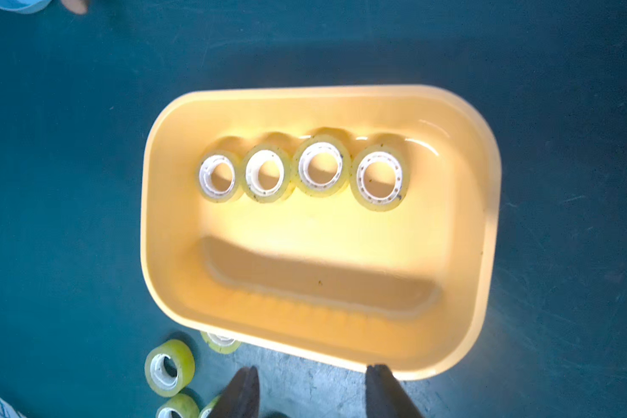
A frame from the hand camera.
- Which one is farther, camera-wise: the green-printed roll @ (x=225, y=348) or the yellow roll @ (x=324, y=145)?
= green-printed roll
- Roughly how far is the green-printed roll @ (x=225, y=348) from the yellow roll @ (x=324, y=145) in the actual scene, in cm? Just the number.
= 19.2
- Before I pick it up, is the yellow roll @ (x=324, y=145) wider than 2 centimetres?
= Yes
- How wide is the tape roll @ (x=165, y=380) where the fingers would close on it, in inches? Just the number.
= 2.1
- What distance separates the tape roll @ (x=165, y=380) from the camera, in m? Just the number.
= 0.294
